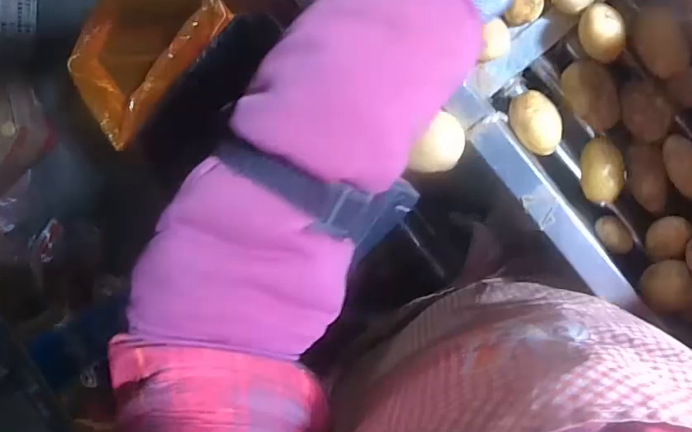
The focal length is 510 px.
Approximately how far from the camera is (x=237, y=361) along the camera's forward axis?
23.2 centimetres

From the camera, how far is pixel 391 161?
0.851 ft

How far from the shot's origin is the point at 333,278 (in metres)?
0.278

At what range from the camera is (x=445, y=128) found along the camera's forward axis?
1.161 feet

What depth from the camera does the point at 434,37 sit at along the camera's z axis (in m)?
0.243

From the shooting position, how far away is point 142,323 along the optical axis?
0.772 ft

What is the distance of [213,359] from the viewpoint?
229 millimetres

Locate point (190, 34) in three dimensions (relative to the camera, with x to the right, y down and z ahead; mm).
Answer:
(-228, -239, 657)

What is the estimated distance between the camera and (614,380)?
16.3 cm

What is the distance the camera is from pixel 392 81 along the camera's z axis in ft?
0.799
